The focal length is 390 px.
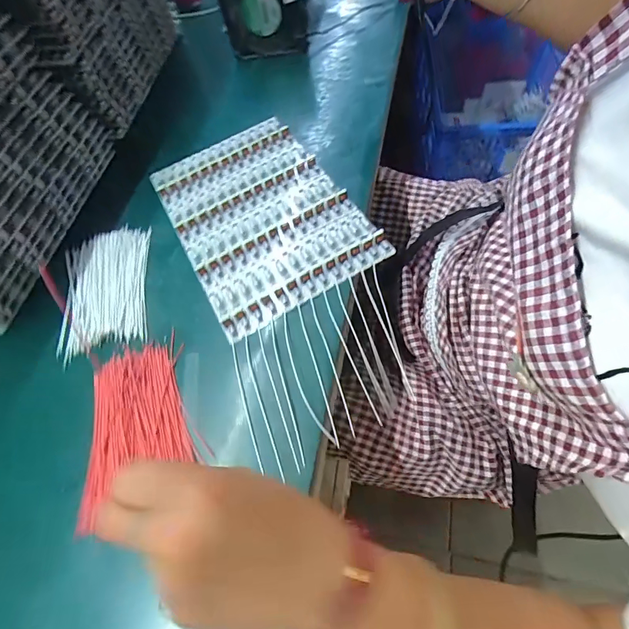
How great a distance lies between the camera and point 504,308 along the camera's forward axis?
0.306 metres

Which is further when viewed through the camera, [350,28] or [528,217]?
[350,28]

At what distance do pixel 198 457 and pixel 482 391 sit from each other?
0.281m

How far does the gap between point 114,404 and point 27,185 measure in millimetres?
274

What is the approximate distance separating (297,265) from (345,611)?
300 millimetres

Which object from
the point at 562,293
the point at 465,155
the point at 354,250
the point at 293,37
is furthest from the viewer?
the point at 465,155

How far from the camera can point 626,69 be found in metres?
0.207

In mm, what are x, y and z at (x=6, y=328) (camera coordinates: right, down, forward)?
(-342, 16, 428)

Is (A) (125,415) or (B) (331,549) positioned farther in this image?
(A) (125,415)

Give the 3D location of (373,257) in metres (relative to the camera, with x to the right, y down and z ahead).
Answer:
(0.061, -0.060, 0.401)

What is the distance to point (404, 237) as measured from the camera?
21.32 inches

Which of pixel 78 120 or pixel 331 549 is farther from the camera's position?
pixel 78 120

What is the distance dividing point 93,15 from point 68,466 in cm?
54.0

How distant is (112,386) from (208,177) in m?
0.283

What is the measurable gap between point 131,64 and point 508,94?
148.0 centimetres

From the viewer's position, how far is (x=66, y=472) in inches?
13.57

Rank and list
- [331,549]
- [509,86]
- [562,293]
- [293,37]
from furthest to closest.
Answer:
[509,86]
[293,37]
[562,293]
[331,549]

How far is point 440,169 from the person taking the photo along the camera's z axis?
1.077 metres

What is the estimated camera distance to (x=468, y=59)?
1.315 metres

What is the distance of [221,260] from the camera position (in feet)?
1.383

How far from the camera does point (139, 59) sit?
0.589m

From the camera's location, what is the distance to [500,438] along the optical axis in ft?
1.323

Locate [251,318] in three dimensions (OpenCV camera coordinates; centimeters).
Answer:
(-6.3, 0.4, 38.5)
